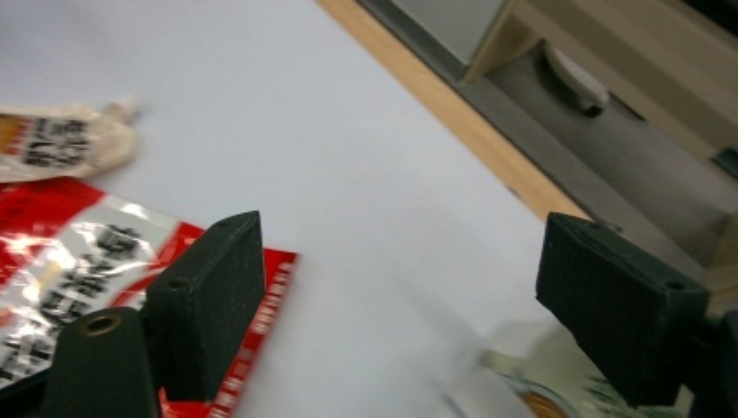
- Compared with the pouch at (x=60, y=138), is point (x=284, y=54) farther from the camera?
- Yes
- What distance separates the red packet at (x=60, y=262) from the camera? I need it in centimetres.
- Around 24.7cm.
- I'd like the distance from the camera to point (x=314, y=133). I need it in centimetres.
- Around 38.4cm.
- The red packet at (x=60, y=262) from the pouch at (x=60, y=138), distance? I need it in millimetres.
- Close to 109mm.
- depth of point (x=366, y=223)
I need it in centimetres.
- It's 34.4cm away.
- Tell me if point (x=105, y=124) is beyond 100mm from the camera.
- Yes
